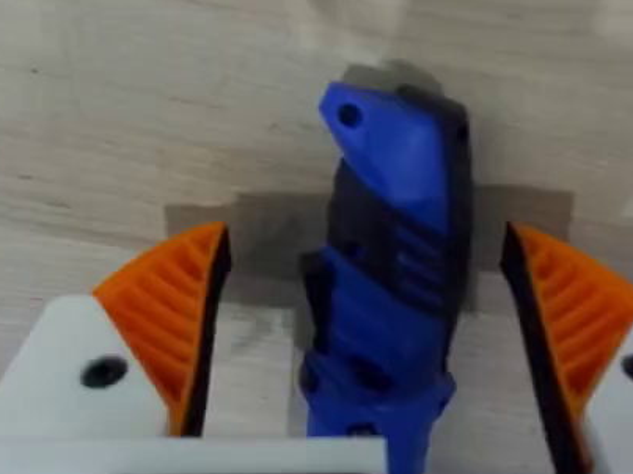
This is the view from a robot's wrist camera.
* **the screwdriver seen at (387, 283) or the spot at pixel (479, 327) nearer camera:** the screwdriver seen at (387, 283)
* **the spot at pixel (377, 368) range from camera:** 19.3 cm
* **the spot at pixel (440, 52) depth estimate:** 18.9 cm
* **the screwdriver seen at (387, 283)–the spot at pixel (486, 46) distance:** 8.6 cm
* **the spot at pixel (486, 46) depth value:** 18.7 cm
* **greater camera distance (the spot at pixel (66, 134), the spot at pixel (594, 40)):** the spot at pixel (66, 134)
